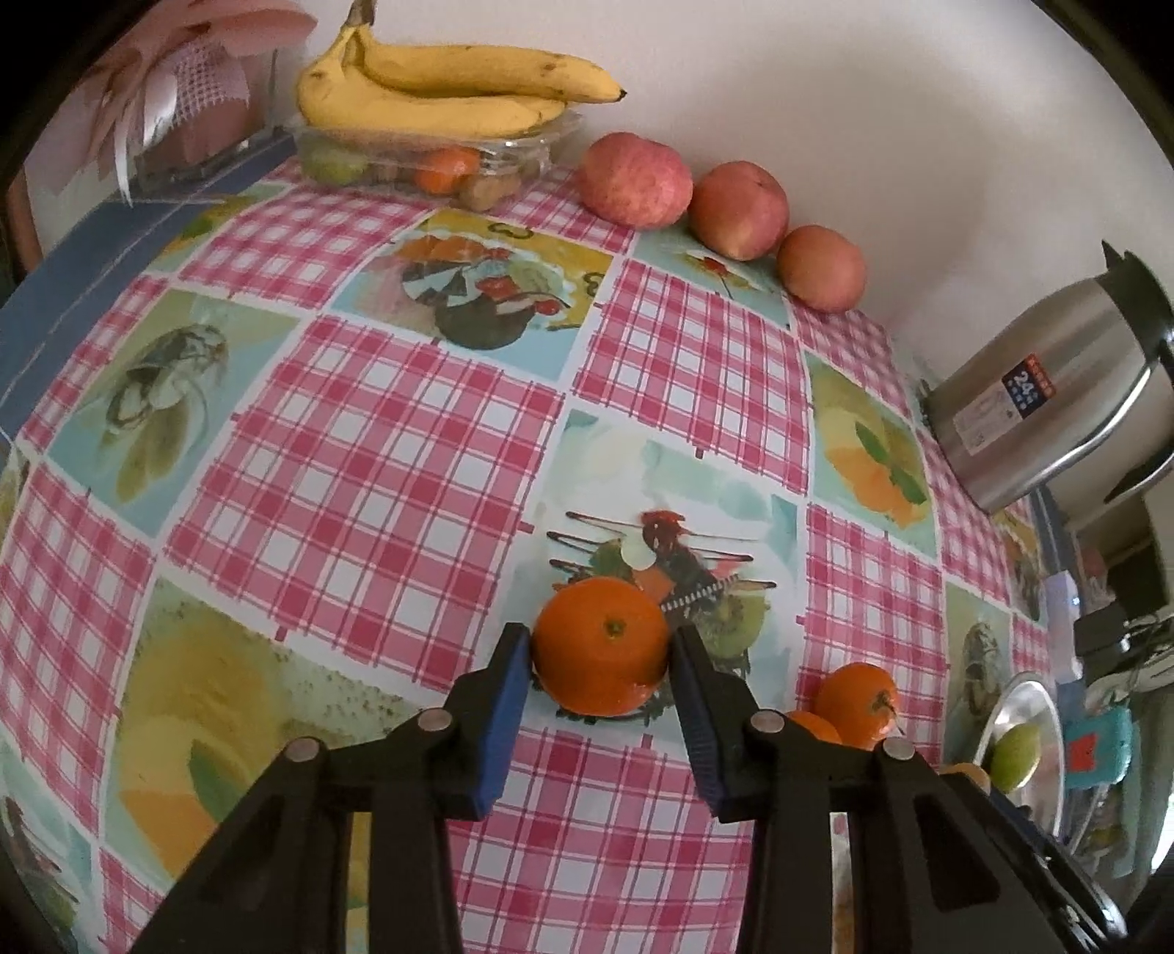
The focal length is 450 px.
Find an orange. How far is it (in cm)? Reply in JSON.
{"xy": [601, 634], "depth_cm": 11.5}
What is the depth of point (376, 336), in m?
0.166
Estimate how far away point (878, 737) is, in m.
0.132
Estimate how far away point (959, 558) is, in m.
0.234
